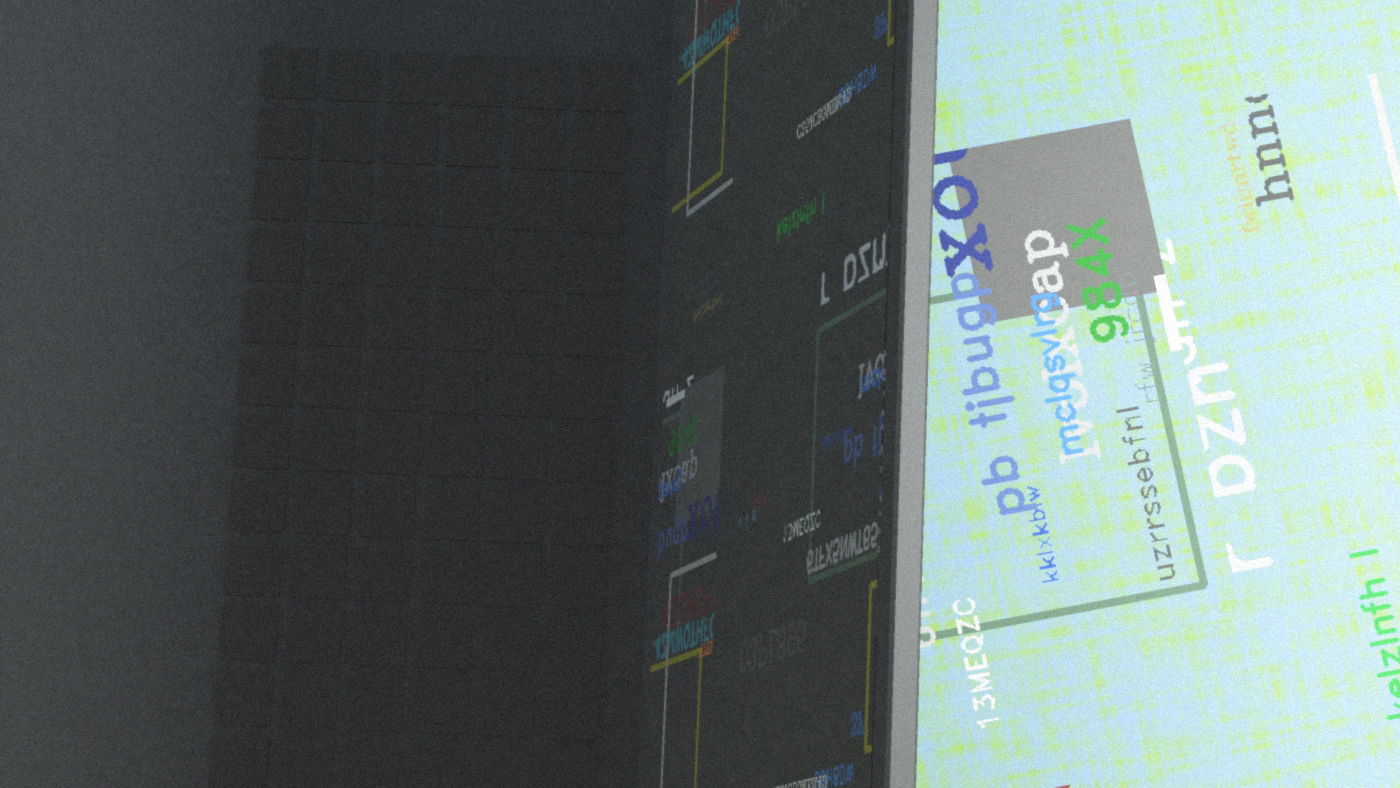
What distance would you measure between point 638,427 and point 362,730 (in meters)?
0.120

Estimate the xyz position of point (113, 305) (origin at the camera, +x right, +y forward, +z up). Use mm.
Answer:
(-175, 1020, 26)

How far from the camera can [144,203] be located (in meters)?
1.027

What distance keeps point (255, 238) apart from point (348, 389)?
5.5cm

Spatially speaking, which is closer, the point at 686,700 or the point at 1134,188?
the point at 686,700

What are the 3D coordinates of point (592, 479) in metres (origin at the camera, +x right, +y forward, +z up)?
(-0.032, 1.008, -0.025)

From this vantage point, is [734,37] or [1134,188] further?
[1134,188]

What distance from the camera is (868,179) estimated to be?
0.860m

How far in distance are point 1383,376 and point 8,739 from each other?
421 mm

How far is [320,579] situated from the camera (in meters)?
1.002

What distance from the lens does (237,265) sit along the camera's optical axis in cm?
102.3

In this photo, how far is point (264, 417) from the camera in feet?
3.321

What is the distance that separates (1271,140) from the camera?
104.5 centimetres

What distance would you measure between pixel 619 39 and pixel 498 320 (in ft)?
0.311

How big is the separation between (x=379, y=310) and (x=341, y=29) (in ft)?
0.292

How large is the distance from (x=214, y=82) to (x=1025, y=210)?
9.79 inches

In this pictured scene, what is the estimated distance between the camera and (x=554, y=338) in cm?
101.8

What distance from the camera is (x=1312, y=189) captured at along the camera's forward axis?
1.041 meters

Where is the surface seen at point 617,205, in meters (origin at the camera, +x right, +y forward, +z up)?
(-0.025, 1.026, 0.056)

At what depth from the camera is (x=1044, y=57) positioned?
1050 mm

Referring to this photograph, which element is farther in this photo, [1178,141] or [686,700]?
[1178,141]
